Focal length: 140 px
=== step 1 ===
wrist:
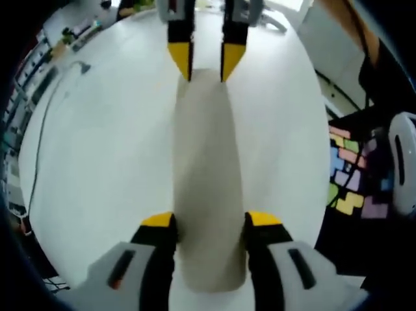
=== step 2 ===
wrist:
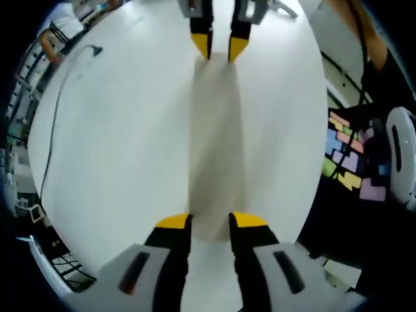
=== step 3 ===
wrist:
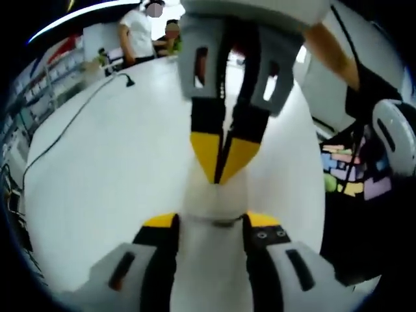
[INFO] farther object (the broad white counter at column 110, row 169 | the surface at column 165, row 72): surface at column 165, row 72
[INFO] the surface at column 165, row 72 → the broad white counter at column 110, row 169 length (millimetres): 573
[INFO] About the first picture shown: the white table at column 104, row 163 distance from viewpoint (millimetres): 131
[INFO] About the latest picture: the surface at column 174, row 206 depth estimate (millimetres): 127
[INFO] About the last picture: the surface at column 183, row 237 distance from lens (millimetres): 106
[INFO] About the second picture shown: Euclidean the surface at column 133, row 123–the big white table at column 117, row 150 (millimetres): 45
